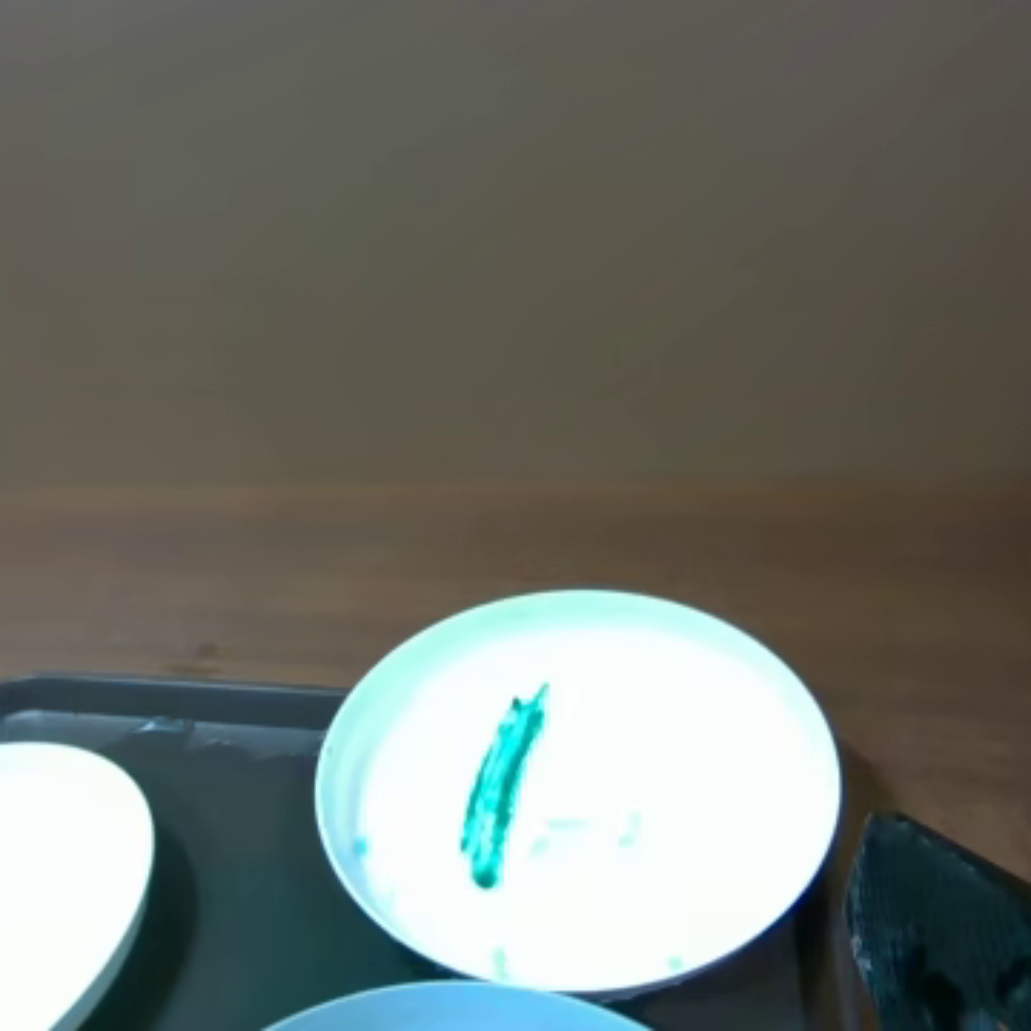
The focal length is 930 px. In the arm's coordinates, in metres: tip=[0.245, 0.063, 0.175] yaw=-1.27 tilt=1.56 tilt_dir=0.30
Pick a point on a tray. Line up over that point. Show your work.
Tray: pixel (256, 946)
Spot straight below the gripper: below the picture
Error right in the picture ≈ -0.078 m
Error up in the picture ≈ 0.152 m
Picture right, in the arm's axes = (cos(yaw), sin(yaw)) = (cos(-1.27), sin(-1.27)) = (0.296, -0.955)
Picture up, in the arm's axes = (-sin(yaw), cos(yaw)) = (0.955, 0.296)
Move = error right × picture right + error up × picture up = -0.078 × (0.296, -0.955) + 0.152 × (0.955, 0.296) = (0.122, 0.119) m
Target = tip + move = (0.245, 0.063) + (0.122, 0.119) = (0.367, 0.182) m
Length of the move = √(0.122² + 0.119²) = 0.170 m
Lined up already (within 0.02 m)? 0.170 ≥ 0.02, so no
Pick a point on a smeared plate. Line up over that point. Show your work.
Smeared plate: pixel (677, 800)
Spot straight below the gripper: below the picture
Error right in the picture ≈ 0.073 m
Error up in the picture ≈ 0.188 m
Picture right, in the arm's axes = (cos(yaw), sin(yaw)) = (cos(-1.27), sin(-1.27)) = (0.296, -0.955)
Picture up, in the arm's axes = (-sin(yaw), cos(yaw)) = (0.955, 0.296)
Move = error right × picture right + error up × picture up = 0.073 × (0.296, -0.955) + 0.188 × (0.955, 0.296) = (0.201, -0.014) m
Target = tip + move = (0.245, 0.063) + (0.201, -0.014) = (0.446, 0.049) m
Length of the move = √(0.201² + (-0.014)²) = 0.201 m
Lined up already (within 0.02 m)? 0.201 ≥ 0.02, so no
